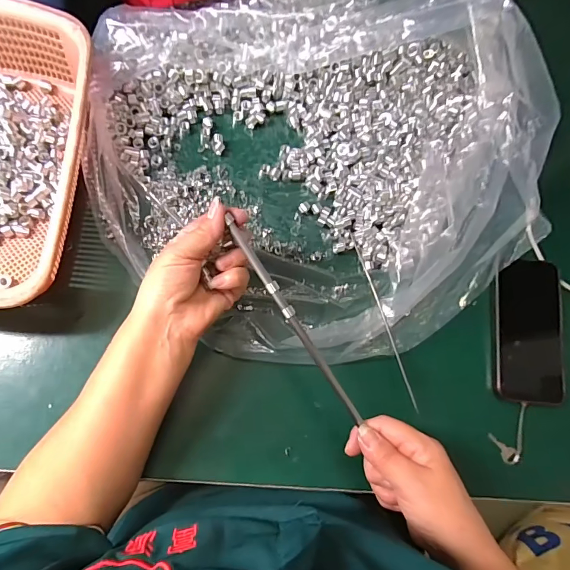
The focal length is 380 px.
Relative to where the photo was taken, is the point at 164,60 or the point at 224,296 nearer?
the point at 224,296

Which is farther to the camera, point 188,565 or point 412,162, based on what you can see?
point 412,162

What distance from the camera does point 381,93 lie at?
1.543 feet

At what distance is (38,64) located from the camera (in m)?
0.397

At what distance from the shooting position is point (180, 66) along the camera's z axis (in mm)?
431

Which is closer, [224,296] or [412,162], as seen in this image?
[224,296]

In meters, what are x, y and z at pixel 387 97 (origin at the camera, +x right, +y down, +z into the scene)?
(0.107, -0.205, 0.471)

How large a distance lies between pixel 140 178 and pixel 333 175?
214 mm

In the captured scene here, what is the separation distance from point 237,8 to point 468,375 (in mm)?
475

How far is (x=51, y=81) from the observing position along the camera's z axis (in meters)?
0.410

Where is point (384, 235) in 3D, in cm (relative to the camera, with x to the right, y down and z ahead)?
(10.5, -5.2, 45.3)

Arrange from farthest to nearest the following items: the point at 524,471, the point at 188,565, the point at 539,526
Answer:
the point at 539,526
the point at 524,471
the point at 188,565

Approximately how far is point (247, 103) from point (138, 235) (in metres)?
0.201

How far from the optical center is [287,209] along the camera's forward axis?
44.8 centimetres

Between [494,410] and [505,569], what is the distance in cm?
17.7

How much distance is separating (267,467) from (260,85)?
0.421 m

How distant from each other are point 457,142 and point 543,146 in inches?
3.05

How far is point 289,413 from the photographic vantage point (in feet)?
1.284

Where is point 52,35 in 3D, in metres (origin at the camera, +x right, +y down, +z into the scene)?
(-0.229, -0.240, 0.372)

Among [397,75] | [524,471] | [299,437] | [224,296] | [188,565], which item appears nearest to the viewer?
[188,565]

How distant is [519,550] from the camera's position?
3.246 feet

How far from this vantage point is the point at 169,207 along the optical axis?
0.404m

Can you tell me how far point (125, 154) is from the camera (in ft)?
1.347
